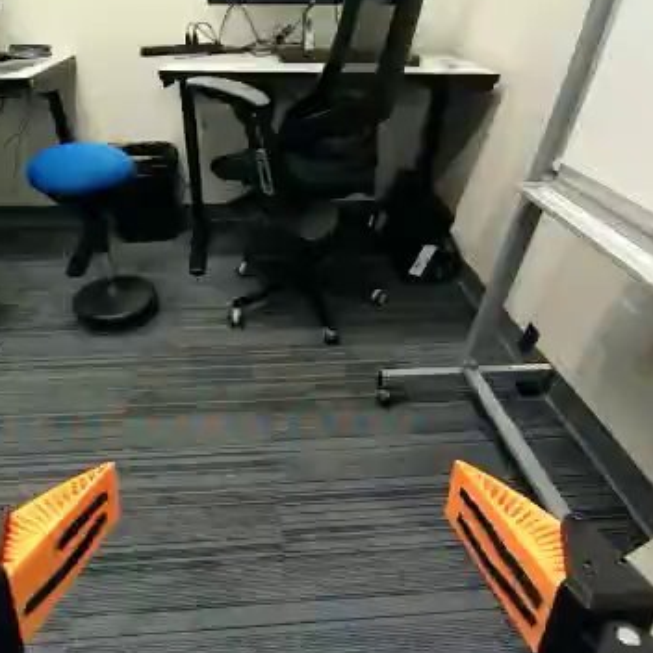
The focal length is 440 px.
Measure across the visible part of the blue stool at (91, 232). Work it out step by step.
Real span ≈ 59.6 cm
Opposite edges: (76, 144), (108, 328)
Span in pixels = sqrt((108 - 76)^2 + (328 - 144)^2) = 187 px
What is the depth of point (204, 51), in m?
1.810
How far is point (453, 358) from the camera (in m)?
1.563
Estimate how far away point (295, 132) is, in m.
1.225
